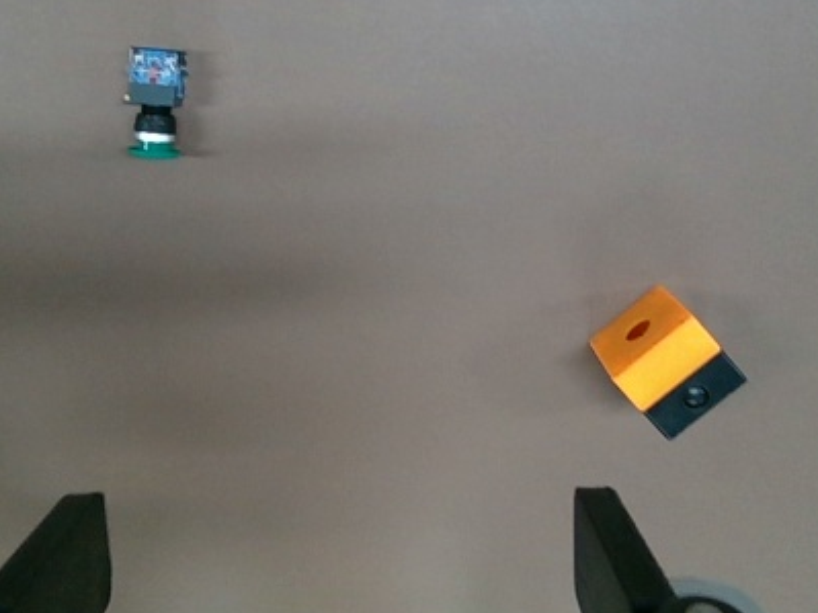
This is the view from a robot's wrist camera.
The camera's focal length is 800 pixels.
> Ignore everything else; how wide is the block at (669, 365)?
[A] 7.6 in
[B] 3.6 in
[B]
